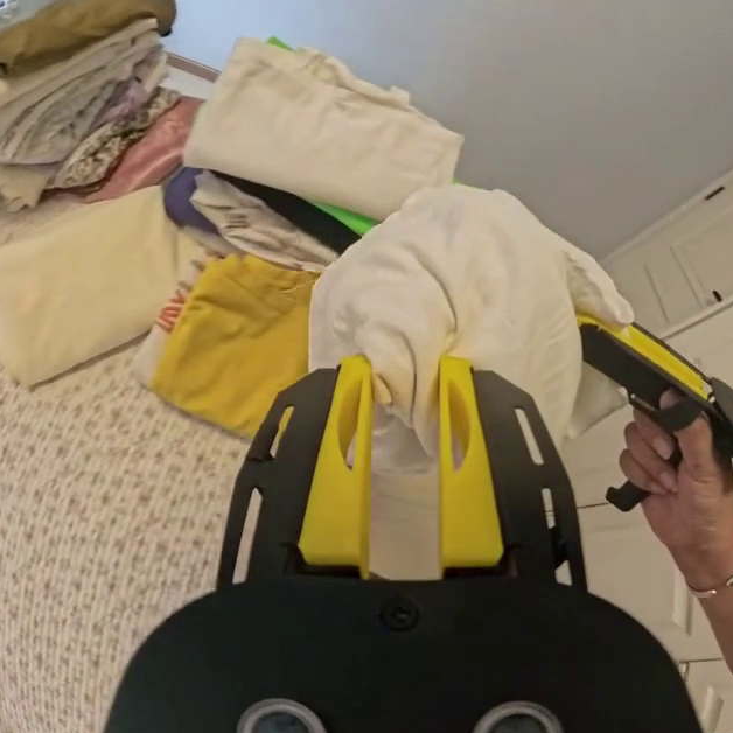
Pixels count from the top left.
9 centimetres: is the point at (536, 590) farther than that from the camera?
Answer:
no
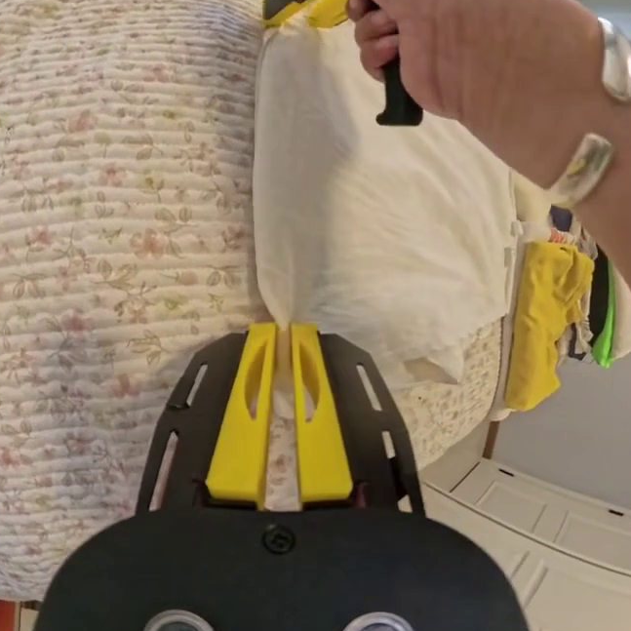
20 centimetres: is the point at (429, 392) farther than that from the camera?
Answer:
yes
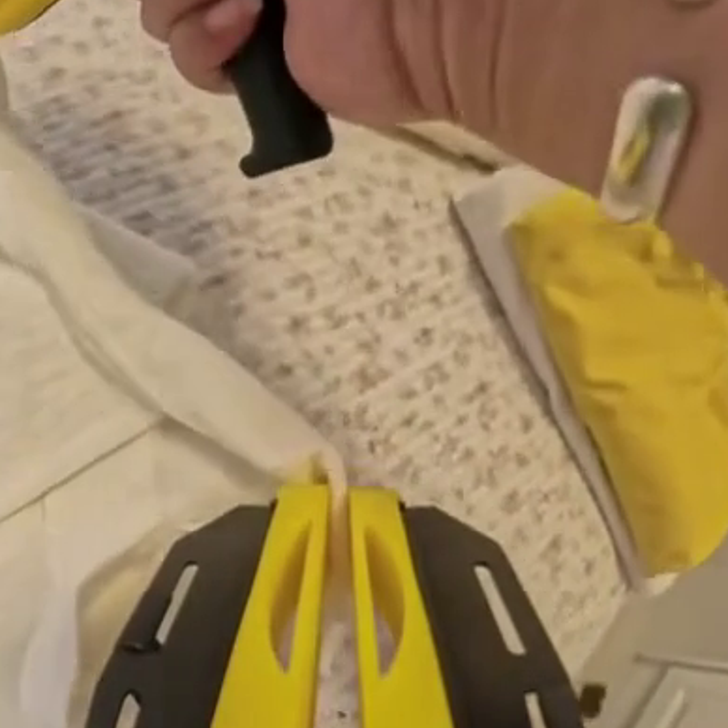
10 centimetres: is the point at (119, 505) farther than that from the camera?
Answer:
yes
